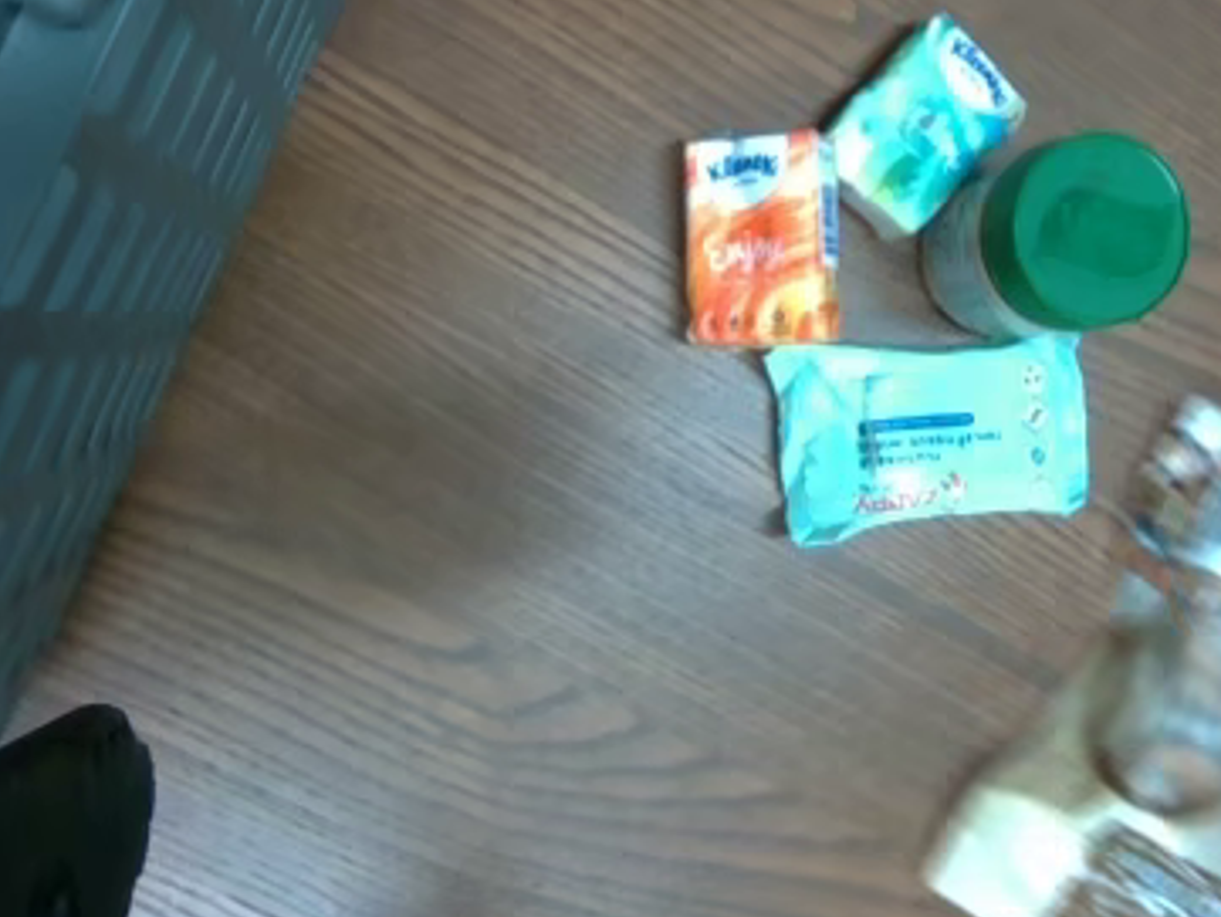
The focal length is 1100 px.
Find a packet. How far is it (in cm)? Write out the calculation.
Location: (928, 434)
Edge pixels: (783, 449), (1082, 411)
Size in the image = √((1082 - 783)² + (449 - 411)²) = 301 px
True size ≈ 12.2 cm
Distance from the camera = focal length × true size / size in the image = 1100 × 12.2 / 301 = 44.6 cm
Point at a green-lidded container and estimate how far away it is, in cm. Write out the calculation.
Location: (1056, 241)
Edge pixels: (1037, 151), (1073, 330)
Size in the image = √((1073 - 1037)² + (330 - 151)²) = 183 px
True size ≈ 5.7 cm
Distance from the camera = focal length × true size / size in the image = 1100 × 5.7 / 183 = 34.3 cm
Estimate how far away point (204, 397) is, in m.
0.39
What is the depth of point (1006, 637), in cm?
44.9
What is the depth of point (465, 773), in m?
0.40
